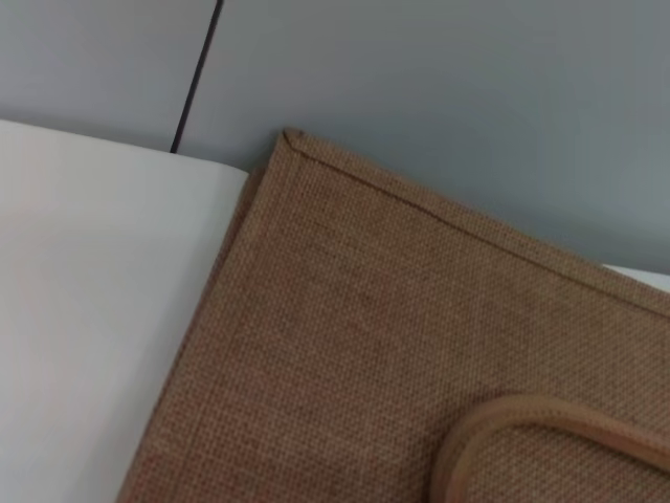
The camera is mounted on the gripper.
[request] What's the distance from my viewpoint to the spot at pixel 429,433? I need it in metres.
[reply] 0.287 metres
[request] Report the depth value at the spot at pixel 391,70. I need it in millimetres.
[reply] 337 millimetres
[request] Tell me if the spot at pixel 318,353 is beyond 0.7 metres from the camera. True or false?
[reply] false
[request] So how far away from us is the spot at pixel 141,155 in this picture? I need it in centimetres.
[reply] 33.5 centimetres
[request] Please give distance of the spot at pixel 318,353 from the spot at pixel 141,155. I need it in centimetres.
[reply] 14.2 centimetres
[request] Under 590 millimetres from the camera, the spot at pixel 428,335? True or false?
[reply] true
